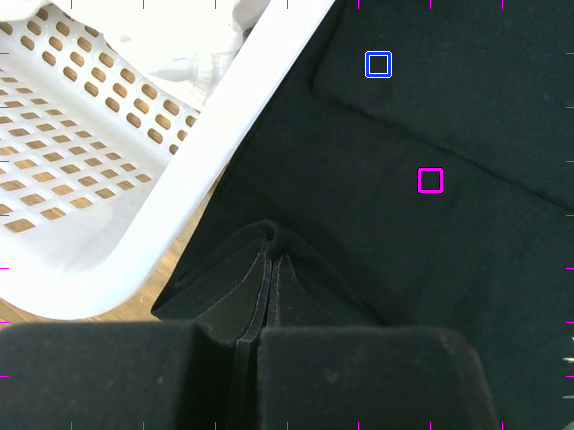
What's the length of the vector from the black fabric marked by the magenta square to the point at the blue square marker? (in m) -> About 0.066 m
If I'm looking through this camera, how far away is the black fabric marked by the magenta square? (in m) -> About 0.188 m
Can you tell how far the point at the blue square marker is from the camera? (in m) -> About 0.177 m
